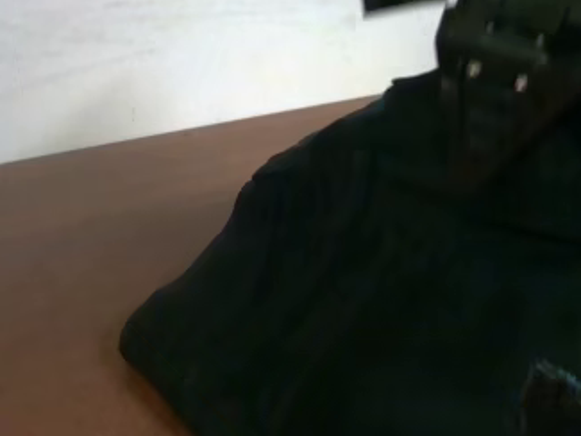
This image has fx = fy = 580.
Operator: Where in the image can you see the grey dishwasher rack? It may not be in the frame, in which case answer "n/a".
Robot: n/a
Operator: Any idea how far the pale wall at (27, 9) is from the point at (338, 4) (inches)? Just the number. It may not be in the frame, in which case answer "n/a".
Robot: 13.2
